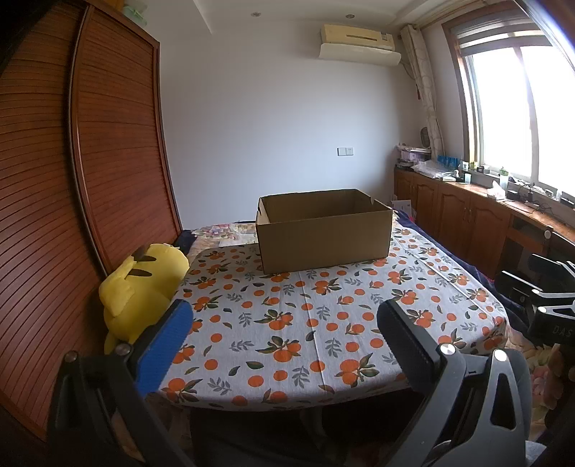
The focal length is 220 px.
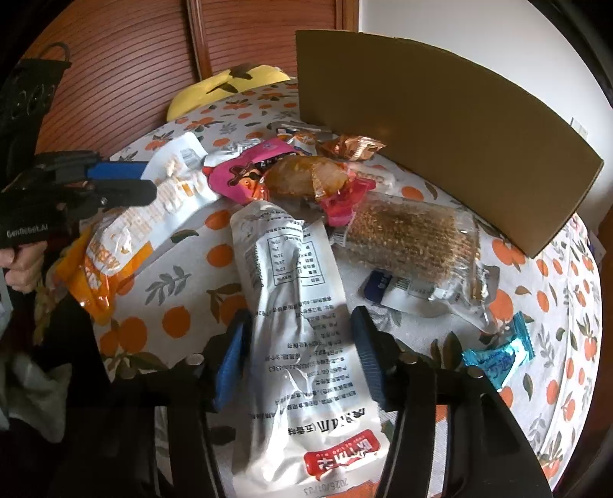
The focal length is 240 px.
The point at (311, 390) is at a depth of 3.4 in.
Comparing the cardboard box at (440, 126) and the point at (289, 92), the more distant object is the point at (289, 92).
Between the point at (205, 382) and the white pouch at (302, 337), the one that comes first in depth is the point at (205, 382).
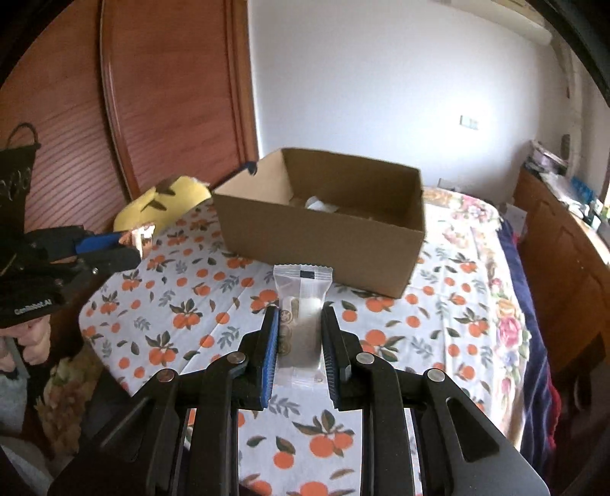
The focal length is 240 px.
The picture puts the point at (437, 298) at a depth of 12.3 in.
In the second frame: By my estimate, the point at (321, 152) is 8.2 in from the camera.
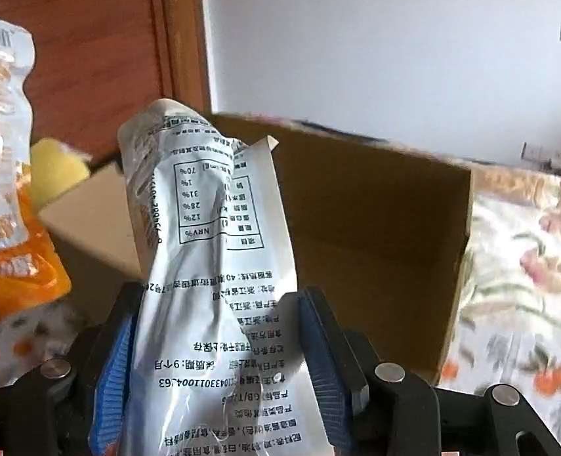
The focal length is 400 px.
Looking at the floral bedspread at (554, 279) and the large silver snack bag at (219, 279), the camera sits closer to the large silver snack bag.
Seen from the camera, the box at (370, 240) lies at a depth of 16.7 in.
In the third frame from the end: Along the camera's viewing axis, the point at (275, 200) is 6.7 in out.
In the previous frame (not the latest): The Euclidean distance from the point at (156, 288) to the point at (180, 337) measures 4.8 in.
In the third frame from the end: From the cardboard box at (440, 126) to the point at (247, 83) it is 22.7 in.
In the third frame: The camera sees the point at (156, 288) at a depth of 13.7 in.
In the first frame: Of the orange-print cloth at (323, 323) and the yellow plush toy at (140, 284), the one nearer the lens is the orange-print cloth.
